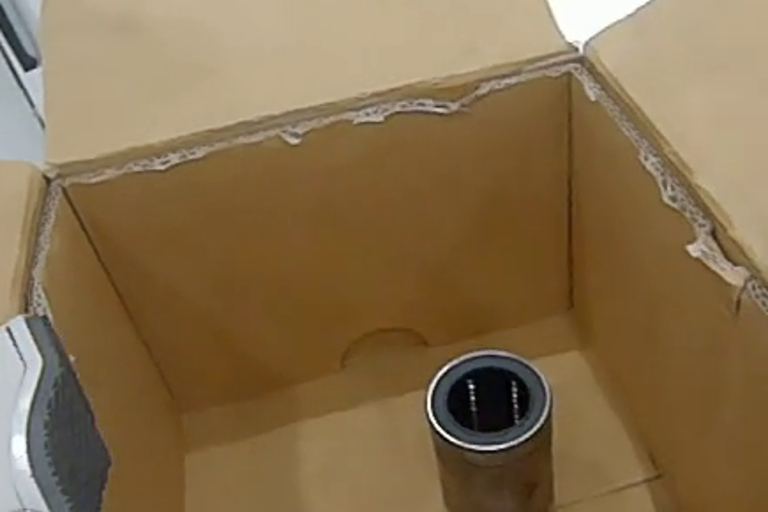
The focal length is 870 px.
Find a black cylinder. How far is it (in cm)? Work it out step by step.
Position in the image: (489, 461)
Edges: (430, 447), (550, 444)
Apparent size = sqrt((550 - 430)**2 + (447 - 444)**2) = 120 px
Actual size ~ 4.8 cm
Depth = focal length * actual size / apparent size = 870 * 4.8 / 120 = 34.8 cm
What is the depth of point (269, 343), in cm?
43.3
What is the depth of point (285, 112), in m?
0.368
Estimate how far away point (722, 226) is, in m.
0.281
